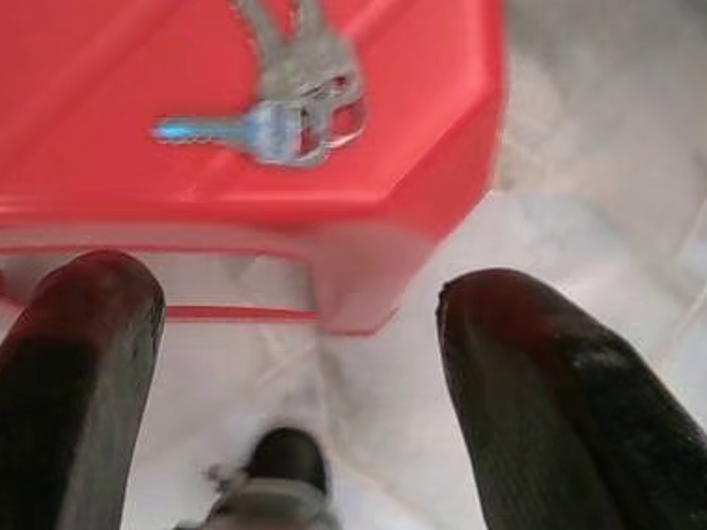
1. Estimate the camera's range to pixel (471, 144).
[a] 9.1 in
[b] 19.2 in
[a] 9.1 in
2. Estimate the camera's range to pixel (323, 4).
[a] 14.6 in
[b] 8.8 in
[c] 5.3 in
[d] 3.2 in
[b] 8.8 in
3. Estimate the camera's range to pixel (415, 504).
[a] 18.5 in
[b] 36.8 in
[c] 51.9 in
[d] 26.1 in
[d] 26.1 in
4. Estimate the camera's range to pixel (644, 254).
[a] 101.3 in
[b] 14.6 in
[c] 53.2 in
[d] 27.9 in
[d] 27.9 in
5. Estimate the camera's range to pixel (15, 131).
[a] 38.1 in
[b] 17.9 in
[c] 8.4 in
[c] 8.4 in
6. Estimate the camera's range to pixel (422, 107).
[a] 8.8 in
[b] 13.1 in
[a] 8.8 in
